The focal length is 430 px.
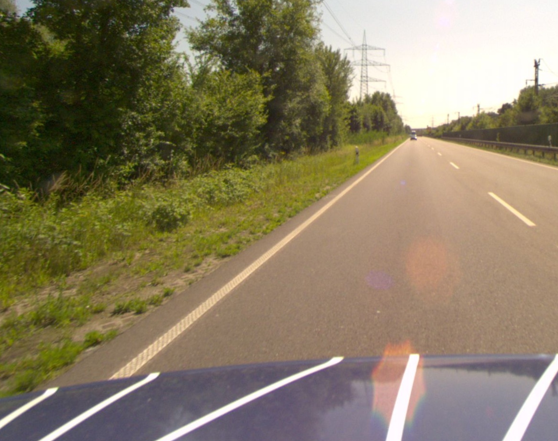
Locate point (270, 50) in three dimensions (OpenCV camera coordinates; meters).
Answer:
(-0.43, -8.97, 23.22)

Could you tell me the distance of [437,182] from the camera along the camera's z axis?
43.8ft

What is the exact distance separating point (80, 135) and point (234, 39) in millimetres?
12515

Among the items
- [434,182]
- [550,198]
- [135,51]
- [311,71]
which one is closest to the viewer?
[550,198]

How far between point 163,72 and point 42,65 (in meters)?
2.77

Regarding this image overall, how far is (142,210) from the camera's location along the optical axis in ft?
27.8

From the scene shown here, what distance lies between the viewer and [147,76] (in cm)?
1318

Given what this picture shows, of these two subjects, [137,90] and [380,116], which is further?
[380,116]

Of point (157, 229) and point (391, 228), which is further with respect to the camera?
point (157, 229)

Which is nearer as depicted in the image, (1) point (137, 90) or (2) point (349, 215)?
(2) point (349, 215)

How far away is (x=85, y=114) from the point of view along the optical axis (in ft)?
38.5

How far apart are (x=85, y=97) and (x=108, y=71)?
197 centimetres

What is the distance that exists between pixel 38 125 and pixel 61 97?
279 cm

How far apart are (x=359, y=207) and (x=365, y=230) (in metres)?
2.38

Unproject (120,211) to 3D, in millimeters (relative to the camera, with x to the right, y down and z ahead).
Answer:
(-2318, -214, 8028)

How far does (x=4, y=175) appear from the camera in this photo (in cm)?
969

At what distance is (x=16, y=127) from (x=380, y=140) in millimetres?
46699

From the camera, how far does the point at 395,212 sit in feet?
29.8

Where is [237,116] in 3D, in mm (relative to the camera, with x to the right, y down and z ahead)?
(-1481, -4035, 17726)

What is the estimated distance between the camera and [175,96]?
14671 millimetres

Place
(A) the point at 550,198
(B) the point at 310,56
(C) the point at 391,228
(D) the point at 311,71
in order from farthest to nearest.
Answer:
(D) the point at 311,71 → (B) the point at 310,56 → (A) the point at 550,198 → (C) the point at 391,228

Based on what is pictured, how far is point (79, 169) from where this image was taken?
40.1ft

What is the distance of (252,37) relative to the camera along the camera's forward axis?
2434cm
